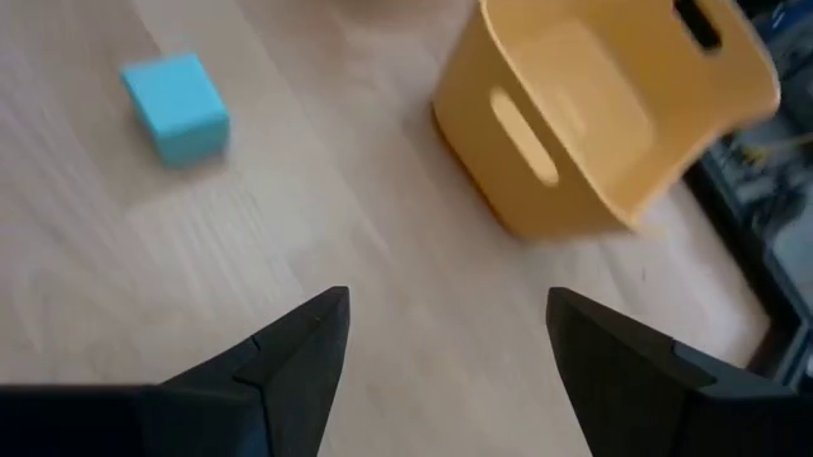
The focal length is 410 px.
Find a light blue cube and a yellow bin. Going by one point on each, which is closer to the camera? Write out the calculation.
Light blue cube: at (182, 112), depth ≈ 16.3 cm
Yellow bin: at (588, 99), depth ≈ 30.2 cm
Compare the depths: 16.3 < 30.2
Answer: light blue cube
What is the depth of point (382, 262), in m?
0.21
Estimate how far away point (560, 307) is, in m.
0.10
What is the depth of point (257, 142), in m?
0.20
